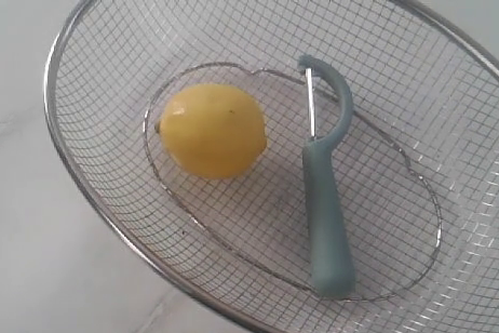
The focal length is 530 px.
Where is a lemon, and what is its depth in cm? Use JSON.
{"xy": [211, 129], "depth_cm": 30.5}
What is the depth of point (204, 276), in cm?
34.2
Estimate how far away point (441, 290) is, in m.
0.321
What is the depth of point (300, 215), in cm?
35.1
